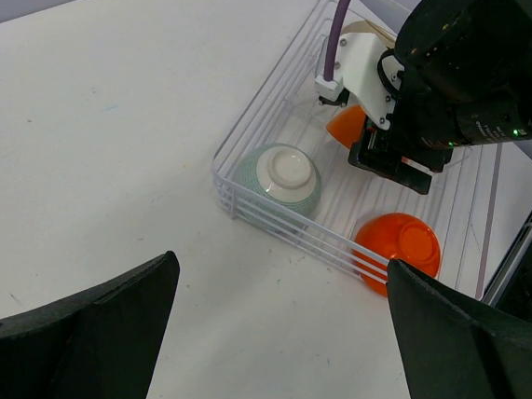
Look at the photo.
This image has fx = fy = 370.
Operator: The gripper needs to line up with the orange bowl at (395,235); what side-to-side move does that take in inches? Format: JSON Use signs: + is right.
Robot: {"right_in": 4.7}
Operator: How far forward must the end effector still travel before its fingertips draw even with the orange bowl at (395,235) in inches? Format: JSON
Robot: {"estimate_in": 6.9}
